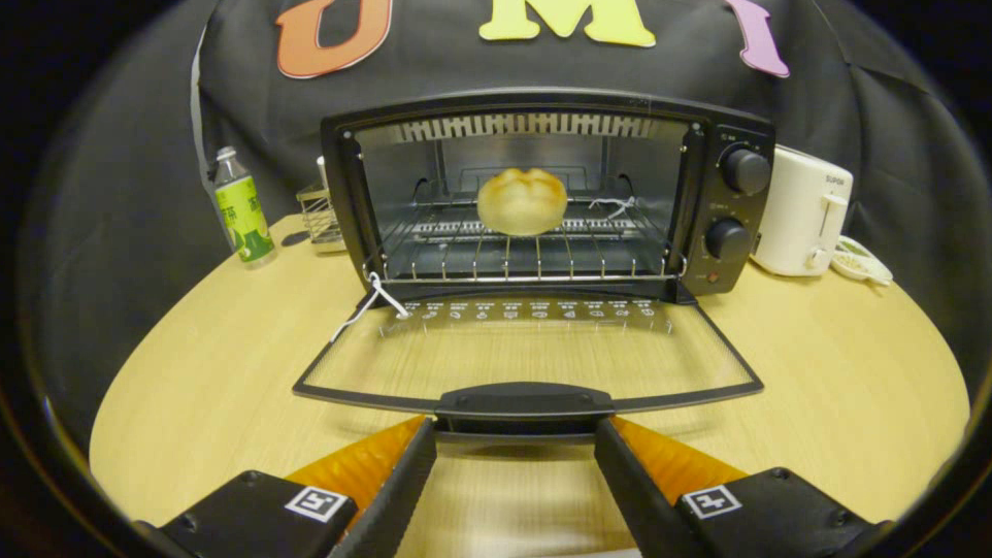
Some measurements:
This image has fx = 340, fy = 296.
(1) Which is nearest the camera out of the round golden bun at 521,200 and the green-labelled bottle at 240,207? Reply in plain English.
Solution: Out of the round golden bun at 521,200 and the green-labelled bottle at 240,207, closest to the camera is the round golden bun.
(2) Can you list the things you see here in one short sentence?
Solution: I can see a toaster oven with a bun in it, a bottle, a white toaster, a wire rack and colourful letters, with a wooden table below.
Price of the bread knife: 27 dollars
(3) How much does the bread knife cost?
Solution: 27 dollars
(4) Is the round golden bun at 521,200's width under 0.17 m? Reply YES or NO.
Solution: YES
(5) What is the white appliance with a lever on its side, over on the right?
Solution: A toaster
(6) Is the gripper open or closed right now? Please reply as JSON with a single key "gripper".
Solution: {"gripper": "open"}
